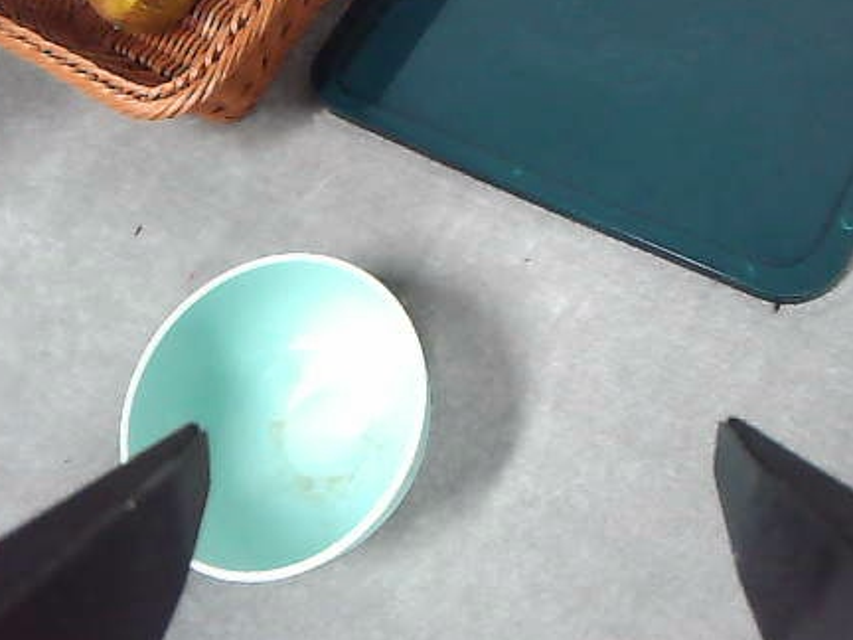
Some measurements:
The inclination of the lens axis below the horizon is 65 deg.
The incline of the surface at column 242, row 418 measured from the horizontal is 64 deg.
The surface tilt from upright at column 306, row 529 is 29 deg.
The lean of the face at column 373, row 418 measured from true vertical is 88 deg.
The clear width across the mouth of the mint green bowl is 0.11 m.
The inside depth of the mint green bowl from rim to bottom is 0.06 m.
